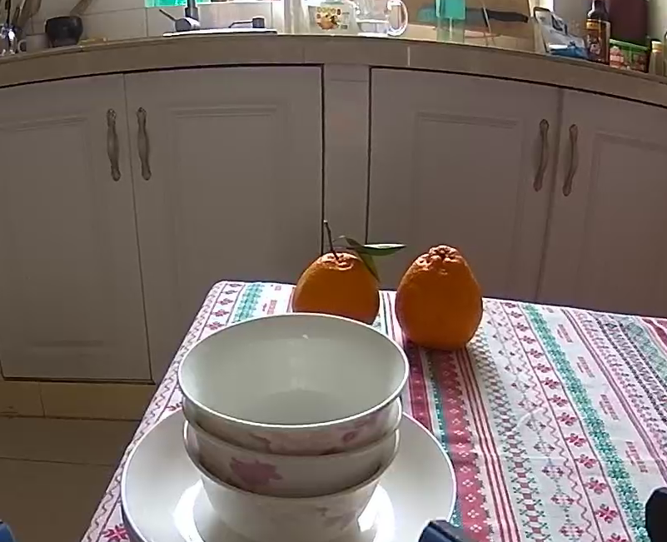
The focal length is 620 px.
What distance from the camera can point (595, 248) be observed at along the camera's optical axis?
1249mm

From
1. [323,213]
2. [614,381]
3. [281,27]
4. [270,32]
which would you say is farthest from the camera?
[281,27]

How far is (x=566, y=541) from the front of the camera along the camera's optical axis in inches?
13.40

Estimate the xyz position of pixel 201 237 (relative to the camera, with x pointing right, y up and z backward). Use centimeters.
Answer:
(-25.9, 6.8, -121.2)

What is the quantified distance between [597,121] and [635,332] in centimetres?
65.8

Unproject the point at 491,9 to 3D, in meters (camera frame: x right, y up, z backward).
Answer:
(0.425, 0.677, -1.467)

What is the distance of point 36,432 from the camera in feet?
4.21

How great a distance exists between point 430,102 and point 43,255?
32.99 inches

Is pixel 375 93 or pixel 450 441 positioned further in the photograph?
pixel 375 93

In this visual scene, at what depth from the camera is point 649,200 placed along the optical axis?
1.21 m

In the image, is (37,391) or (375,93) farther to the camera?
(37,391)

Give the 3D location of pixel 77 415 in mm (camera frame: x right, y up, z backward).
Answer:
(-597, -330, -1335)

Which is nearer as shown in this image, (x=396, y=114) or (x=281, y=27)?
(x=396, y=114)

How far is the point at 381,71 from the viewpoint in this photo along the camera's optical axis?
3.664ft

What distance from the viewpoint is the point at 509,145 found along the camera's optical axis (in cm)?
117.5

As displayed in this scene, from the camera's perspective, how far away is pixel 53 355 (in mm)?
1283

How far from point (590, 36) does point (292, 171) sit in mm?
944

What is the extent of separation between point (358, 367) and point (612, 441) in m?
0.26

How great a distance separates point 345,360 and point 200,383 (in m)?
0.08

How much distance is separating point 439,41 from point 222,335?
91.8 centimetres

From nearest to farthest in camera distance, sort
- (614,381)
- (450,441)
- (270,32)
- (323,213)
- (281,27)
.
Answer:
(450,441) → (614,381) → (270,32) → (323,213) → (281,27)

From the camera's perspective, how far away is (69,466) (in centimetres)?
118.8

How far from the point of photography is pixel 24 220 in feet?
3.84
